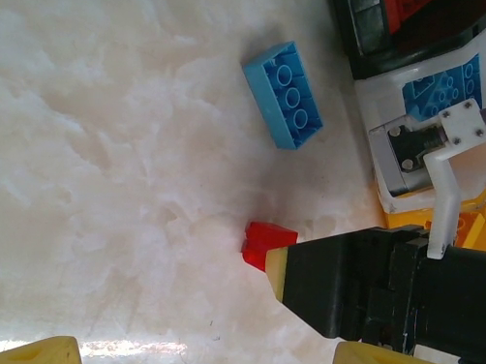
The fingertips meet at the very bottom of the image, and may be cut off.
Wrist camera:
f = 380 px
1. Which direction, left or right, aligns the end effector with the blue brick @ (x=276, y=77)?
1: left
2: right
2
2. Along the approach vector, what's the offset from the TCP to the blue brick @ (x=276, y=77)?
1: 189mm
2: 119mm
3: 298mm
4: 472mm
1
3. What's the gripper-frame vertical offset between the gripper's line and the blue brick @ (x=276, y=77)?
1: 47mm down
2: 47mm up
2
